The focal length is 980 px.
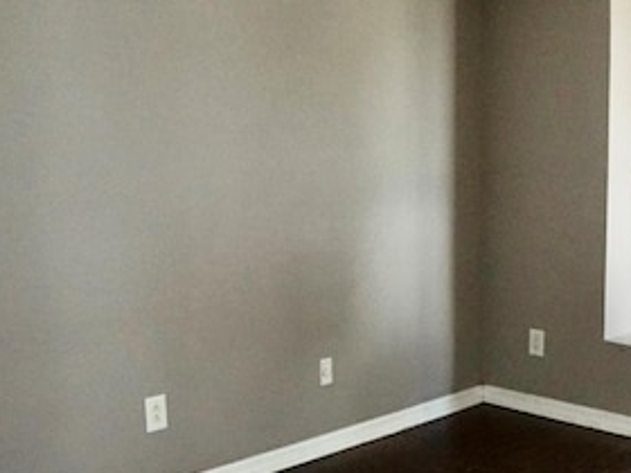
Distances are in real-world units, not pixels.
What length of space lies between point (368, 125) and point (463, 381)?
1450 millimetres

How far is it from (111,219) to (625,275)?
2.42 metres

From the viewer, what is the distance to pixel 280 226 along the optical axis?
4.01 meters

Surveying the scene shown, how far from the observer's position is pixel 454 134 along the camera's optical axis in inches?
186

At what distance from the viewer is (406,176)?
452cm

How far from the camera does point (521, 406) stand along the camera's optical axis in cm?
481

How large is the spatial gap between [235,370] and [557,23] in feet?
7.18

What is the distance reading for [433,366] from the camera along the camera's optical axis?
4725 mm

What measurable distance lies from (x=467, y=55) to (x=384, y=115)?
674 millimetres

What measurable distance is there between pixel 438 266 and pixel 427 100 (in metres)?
0.80

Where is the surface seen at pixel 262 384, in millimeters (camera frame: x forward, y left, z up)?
(4001, 211, -602)

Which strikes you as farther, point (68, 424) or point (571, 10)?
point (571, 10)

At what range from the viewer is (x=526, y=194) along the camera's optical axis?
4.72 m

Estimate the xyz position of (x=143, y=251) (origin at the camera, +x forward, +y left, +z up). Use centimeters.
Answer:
(359, 61, -6)

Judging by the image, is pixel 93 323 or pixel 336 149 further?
pixel 336 149

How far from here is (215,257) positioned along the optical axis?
3.80 meters

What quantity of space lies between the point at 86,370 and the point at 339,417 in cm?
126

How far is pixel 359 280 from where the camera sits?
14.2ft

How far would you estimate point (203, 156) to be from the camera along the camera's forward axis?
12.3ft

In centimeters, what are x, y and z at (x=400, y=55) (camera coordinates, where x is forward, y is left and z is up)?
(442, -38, 81)

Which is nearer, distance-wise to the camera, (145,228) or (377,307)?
(145,228)
